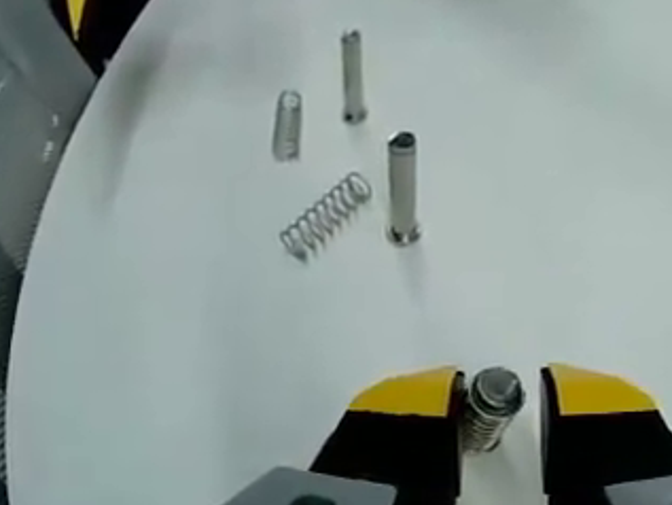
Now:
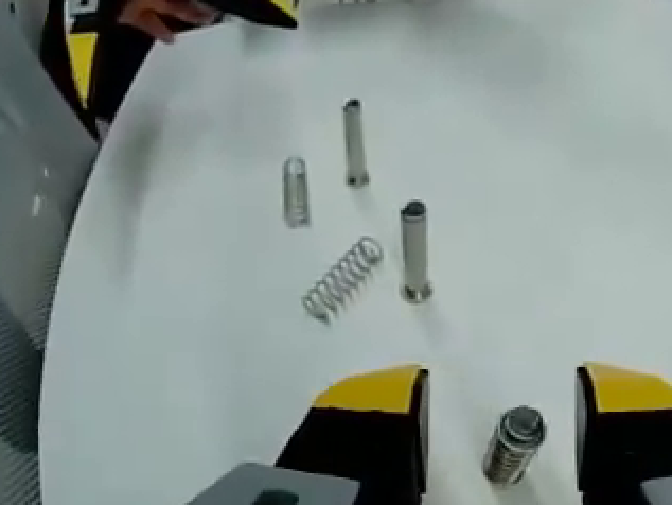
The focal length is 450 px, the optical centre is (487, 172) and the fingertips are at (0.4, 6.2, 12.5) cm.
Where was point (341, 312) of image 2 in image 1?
[320, 251]
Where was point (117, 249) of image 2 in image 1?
[105, 175]
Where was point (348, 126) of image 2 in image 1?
[347, 59]
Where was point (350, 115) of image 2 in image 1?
[350, 48]
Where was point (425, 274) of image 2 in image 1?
[412, 215]
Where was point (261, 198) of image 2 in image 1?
[253, 130]
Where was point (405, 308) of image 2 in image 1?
[390, 251]
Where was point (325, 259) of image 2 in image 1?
[309, 195]
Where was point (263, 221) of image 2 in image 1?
[252, 154]
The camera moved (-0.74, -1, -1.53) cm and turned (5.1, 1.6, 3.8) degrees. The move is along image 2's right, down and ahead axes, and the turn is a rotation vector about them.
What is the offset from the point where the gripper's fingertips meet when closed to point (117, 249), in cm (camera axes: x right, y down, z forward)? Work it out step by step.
Match in image 1: (105, 175)
Lens distortion: too large to triangulate
Depth by eye ≈ 21.1 cm
Right of the camera ≈ -23.6 cm
Down from the camera ≈ 4.9 cm
From the fingertips = (right, down, depth) - fingertips = (-23.6, 4.9, 21.1) - (0.4, 6.2, 12.5) = (-24.0, -1.3, 8.6) cm
If I closed now, would that point be between the fingertips? no
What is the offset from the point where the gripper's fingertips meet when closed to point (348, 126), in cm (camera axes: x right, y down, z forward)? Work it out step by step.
Match in image 1: (347, 59)
Lens distortion: too large to triangulate
Depth by eye ≈ 26.4 cm
Right of the camera ≈ -8.5 cm
Down from the camera ≈ -2.8 cm
From the fingertips = (right, down, depth) - fingertips = (-8.5, -2.8, 26.4) - (0.4, 6.2, 12.5) = (-8.9, -9.0, 13.9) cm
If I closed now, would that point be between the fingertips? no
